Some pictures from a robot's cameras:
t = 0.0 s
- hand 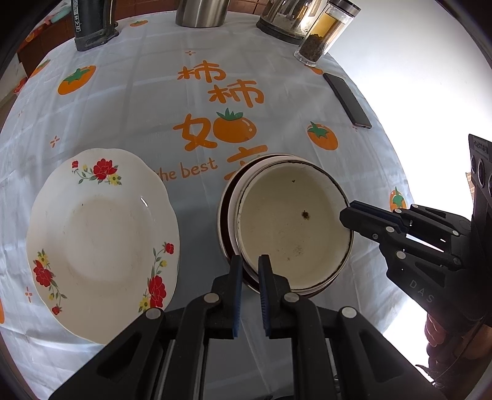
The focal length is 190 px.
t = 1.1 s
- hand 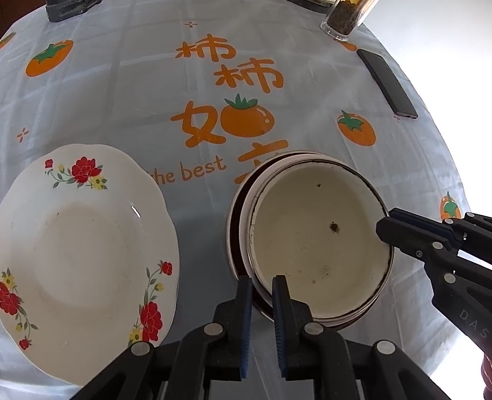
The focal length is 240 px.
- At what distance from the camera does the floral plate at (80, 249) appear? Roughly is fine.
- The depth is 15 centimeters.
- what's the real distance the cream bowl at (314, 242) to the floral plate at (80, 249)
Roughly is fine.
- My estimate is 19 centimeters.
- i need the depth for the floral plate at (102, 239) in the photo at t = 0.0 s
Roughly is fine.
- 14 centimeters from the camera.
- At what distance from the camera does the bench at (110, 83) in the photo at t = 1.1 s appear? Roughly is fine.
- That's 22 centimeters.
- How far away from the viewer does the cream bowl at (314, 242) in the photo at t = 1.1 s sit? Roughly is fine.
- Somewhere near 18 centimeters.
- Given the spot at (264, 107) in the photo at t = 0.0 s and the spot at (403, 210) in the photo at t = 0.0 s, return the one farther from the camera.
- The spot at (264, 107) in the photo at t = 0.0 s is deeper.
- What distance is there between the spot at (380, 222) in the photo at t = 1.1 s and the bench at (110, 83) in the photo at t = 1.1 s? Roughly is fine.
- It comes to 31 centimeters.
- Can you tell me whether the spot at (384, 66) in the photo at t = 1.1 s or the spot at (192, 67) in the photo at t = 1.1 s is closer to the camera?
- The spot at (192, 67) in the photo at t = 1.1 s is closer to the camera.
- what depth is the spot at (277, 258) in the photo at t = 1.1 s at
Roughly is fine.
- Maybe 17 centimeters.
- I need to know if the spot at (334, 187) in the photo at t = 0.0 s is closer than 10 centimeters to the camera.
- Nope.
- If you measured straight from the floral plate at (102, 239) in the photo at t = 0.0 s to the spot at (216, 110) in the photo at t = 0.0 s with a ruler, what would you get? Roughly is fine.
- Close to 21 centimeters.
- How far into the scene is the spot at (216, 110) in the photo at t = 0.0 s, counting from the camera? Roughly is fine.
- Estimated at 23 centimeters.
